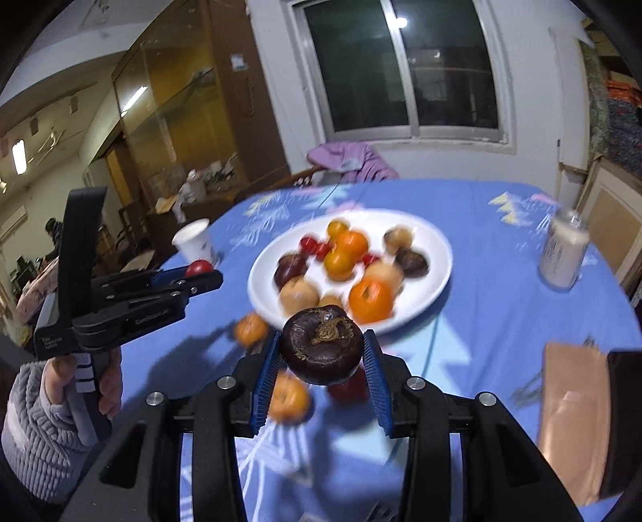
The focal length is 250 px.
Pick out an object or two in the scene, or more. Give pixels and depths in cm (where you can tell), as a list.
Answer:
- brown bag [574,422]
- dark brown round fruit [323,349]: 11.3 cm
- plate [437,261]: 27.8 cm

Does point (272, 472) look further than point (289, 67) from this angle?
No

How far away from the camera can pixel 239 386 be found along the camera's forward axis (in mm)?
75

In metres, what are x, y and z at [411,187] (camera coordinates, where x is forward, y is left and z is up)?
(0.519, -0.204, 0.198)

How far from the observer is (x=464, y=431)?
6.0 cm

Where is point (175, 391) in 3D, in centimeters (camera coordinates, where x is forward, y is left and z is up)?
(22.7, 17.1, -13.7)

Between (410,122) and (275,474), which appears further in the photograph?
(410,122)

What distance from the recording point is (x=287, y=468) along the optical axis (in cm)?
15.2

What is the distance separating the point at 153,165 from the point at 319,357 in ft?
6.769

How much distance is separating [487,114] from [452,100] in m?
0.215

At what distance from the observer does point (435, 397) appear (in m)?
0.067

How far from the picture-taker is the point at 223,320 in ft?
1.029

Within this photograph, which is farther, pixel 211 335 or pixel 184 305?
pixel 211 335

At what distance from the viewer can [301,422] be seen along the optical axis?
0.185m

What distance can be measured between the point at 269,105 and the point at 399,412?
1.619 m

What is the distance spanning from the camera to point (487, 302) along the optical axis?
0.238 m

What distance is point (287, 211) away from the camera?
0.573 m

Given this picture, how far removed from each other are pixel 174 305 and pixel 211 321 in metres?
0.179
